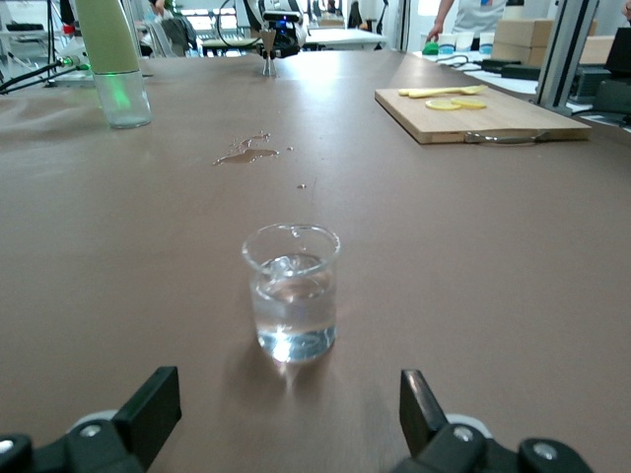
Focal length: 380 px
The spot at (83, 144) has a depth from the camera of 547 millimeters.
Between the spot at (303, 312) and the spot at (401, 309), the one more in the foreground is the spot at (303, 312).
Depth-wise, of the spot at (174, 304) and the spot at (50, 453), the nearer is the spot at (50, 453).
Depth comparison of the spot at (23, 298) and the spot at (590, 229): the farther is the spot at (590, 229).
The distance of the spot at (83, 144) from the spot at (590, 229) is about 623 millimeters.
